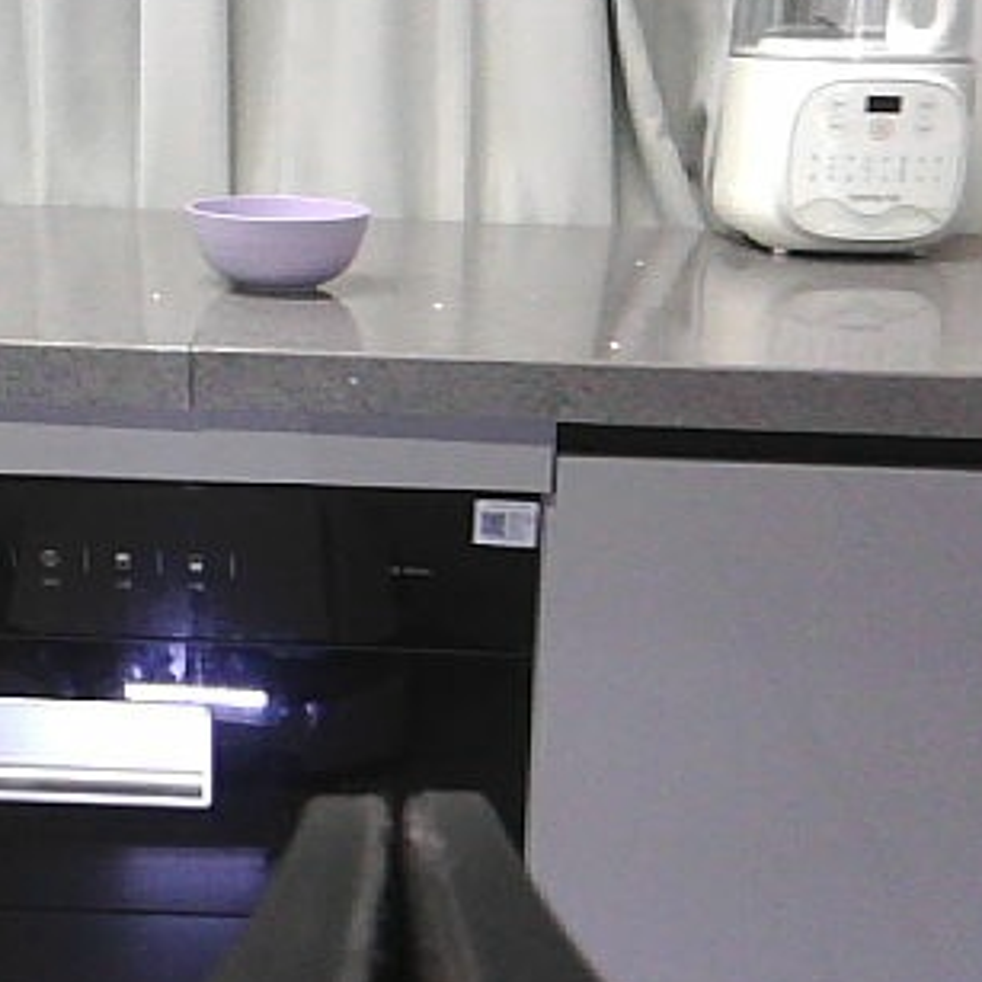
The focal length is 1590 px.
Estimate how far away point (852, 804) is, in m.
1.061
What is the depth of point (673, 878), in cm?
108.4
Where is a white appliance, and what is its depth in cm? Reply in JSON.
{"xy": [839, 142], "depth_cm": 133.3}
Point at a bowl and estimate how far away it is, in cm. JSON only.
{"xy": [286, 244], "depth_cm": 111.0}
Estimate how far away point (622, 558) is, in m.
1.012
